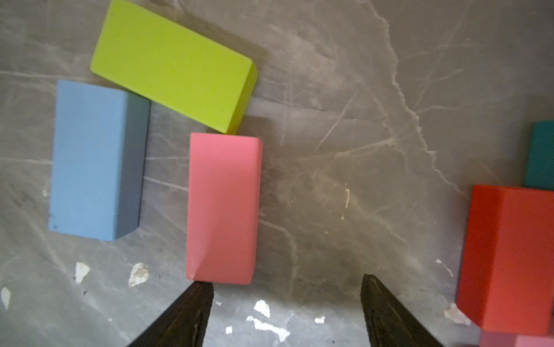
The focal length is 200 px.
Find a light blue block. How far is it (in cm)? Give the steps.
Position in the image: (95, 159)
Edges: (89, 237), (105, 87)
Apparent size = √((105 - 89)² + (237 - 87)²) = 151 px
Physical size ≈ 5.9 cm
Distance = focal length × physical size / apparent size = 200 × 5.9 / 151 = 7.8 cm
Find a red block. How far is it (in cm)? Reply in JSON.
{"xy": [509, 258], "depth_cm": 8.4}
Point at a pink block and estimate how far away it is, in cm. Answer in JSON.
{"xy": [223, 206], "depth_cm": 7.3}
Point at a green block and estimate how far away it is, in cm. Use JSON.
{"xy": [173, 65], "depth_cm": 7.9}
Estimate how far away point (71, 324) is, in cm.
10.0
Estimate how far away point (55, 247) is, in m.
0.097
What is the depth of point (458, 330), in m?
0.102
